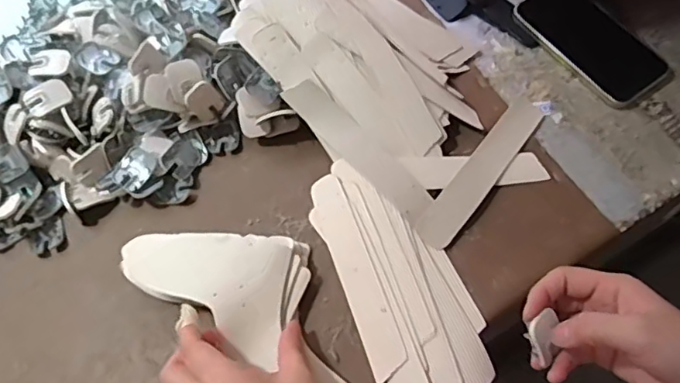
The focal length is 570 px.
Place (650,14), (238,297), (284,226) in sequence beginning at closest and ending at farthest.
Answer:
(238,297)
(284,226)
(650,14)

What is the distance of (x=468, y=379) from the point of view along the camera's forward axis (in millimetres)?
437

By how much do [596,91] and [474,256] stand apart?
21.3 cm

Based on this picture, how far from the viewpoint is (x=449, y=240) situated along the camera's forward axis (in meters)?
0.497

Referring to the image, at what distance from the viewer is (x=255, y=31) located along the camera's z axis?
0.546 meters

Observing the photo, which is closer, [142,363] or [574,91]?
[142,363]

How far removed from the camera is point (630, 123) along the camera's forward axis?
532mm

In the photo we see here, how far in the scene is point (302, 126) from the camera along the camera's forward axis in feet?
1.849

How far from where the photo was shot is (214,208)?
550mm

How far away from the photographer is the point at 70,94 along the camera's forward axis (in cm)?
55.7

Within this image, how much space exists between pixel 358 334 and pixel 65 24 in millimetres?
474

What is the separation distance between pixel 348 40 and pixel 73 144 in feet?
0.934

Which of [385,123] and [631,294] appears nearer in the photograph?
[631,294]

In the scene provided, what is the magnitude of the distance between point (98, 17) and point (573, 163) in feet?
1.629

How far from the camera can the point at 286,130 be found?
561 millimetres

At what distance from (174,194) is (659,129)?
46.1 centimetres

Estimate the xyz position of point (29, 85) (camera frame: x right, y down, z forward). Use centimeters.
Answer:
(-29.6, -10.2, 57.0)

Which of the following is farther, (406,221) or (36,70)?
(36,70)

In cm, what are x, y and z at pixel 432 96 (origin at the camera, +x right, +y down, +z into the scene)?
(8.8, -9.0, 53.8)

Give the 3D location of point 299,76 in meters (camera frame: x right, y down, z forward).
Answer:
(-0.038, -0.109, 0.545)

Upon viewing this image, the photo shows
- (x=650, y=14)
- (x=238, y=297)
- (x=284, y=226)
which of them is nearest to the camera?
(x=238, y=297)

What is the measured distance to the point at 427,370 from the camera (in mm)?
443

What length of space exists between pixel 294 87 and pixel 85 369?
0.304m
